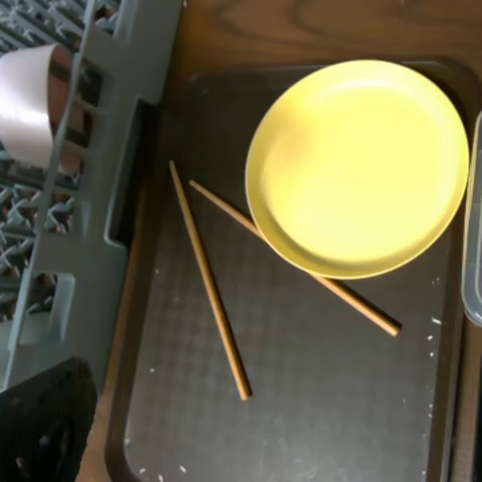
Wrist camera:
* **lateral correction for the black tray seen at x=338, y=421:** right
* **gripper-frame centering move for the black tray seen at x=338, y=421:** right by 0.027 m / down by 0.202 m
